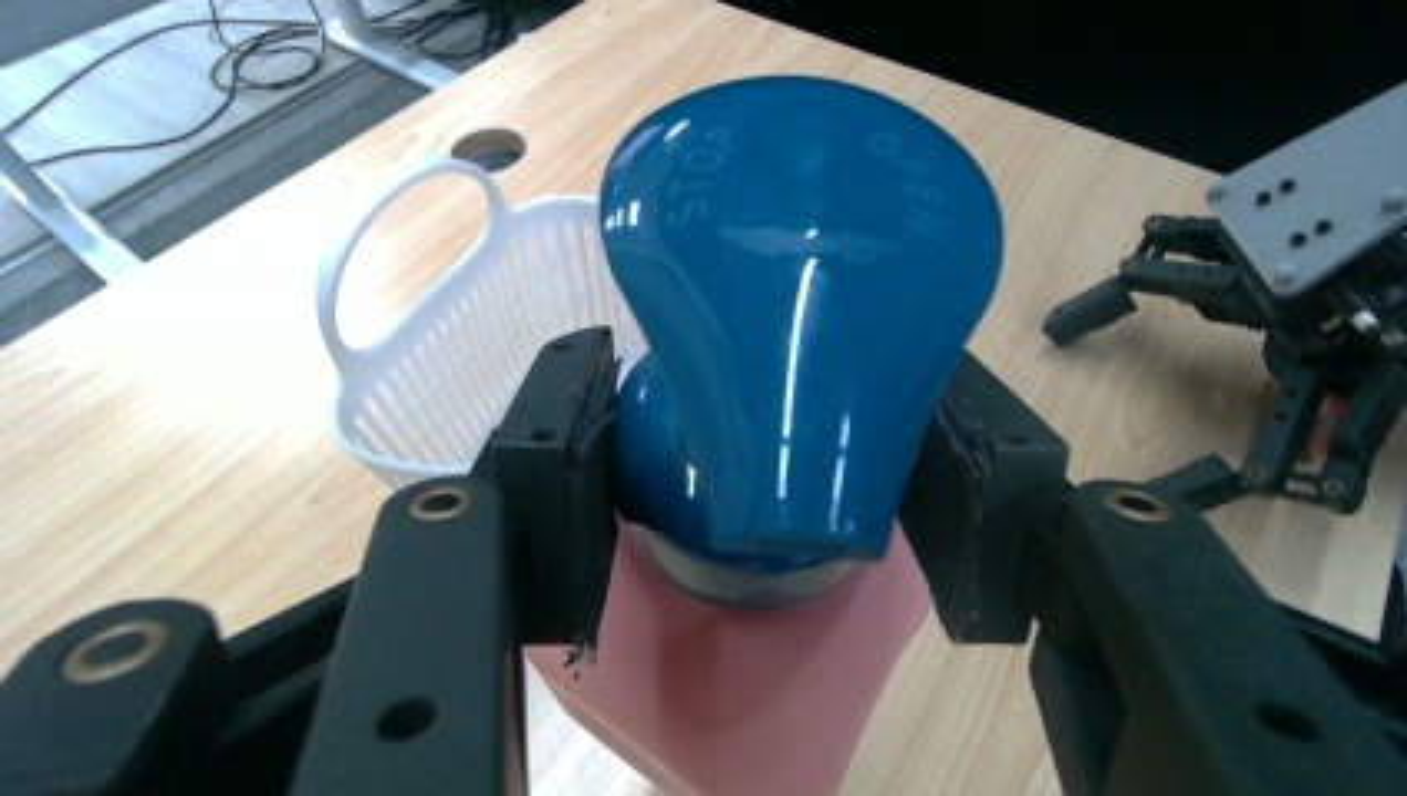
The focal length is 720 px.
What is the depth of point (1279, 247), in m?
0.241
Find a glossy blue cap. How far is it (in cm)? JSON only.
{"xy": [804, 213], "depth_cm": 7.5}
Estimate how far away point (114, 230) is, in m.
1.377
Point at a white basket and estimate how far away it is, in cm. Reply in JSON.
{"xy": [525, 290], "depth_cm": 30.8}
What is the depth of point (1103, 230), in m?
0.419
